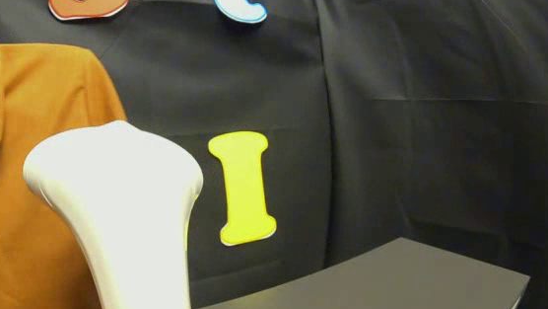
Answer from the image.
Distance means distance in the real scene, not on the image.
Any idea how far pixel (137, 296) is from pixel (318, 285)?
415 millimeters.

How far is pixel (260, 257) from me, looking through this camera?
899 millimeters.

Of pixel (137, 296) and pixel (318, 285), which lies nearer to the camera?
Pixel (137, 296).

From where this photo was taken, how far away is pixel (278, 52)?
946 millimeters.

